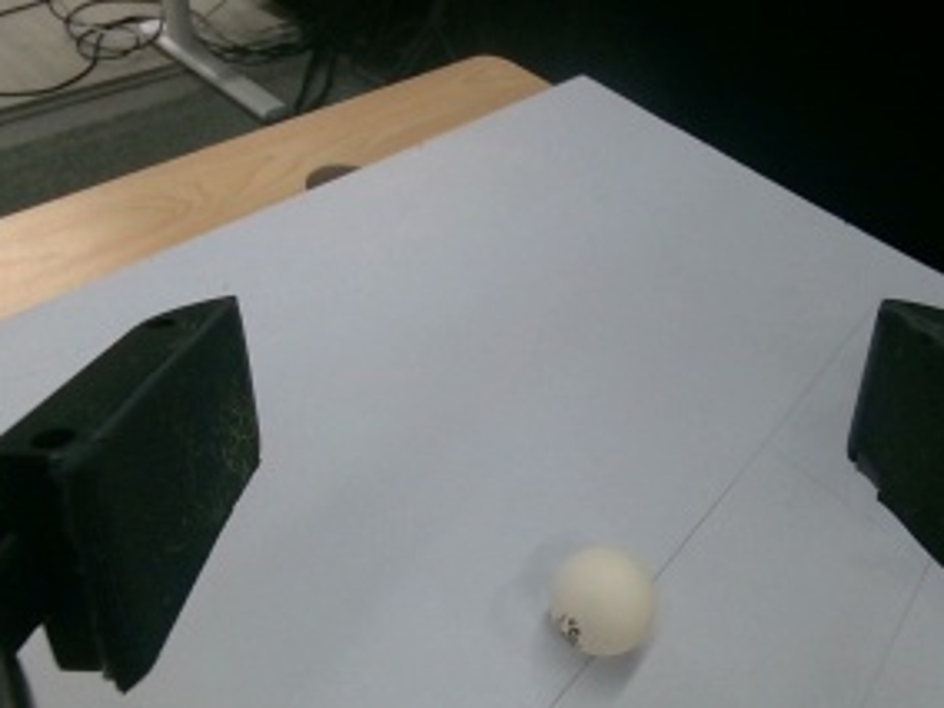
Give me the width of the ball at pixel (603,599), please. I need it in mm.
It's about 39 millimeters across.
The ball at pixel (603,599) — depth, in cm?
Looks like 25.7 centimeters.
